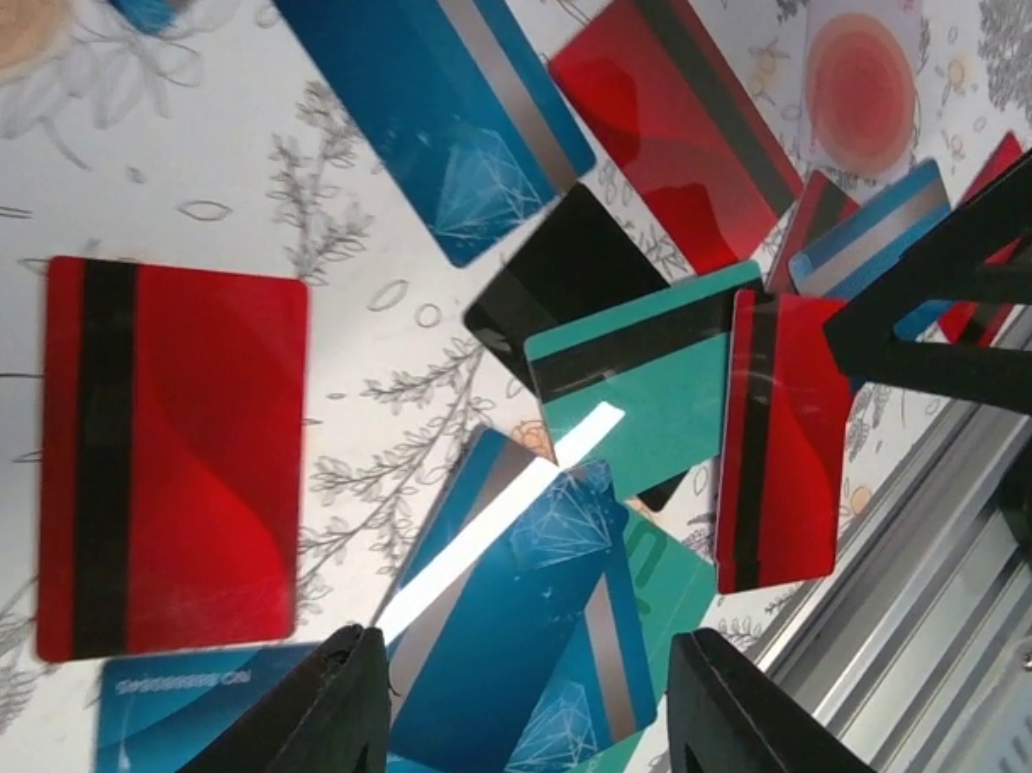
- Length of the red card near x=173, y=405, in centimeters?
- 8.5 centimeters
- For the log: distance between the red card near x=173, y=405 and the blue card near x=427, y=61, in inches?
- 4.1 inches
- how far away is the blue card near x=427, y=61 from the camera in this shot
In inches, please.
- 7.2 inches
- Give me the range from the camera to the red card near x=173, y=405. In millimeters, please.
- 161 millimeters
